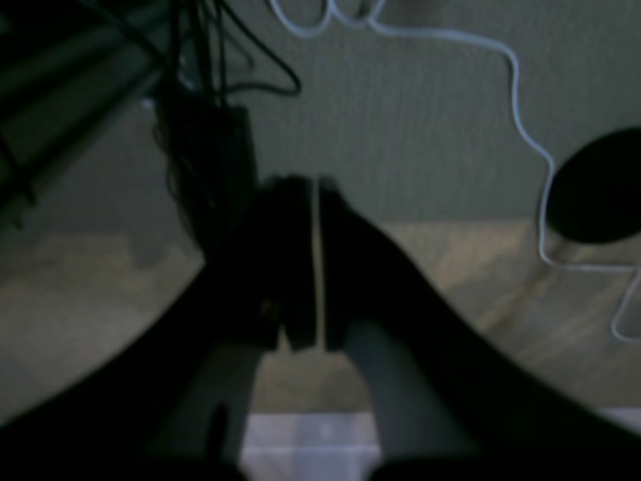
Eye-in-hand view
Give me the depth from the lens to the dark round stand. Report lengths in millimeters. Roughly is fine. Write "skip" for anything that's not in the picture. Depth: 698 millimetres.
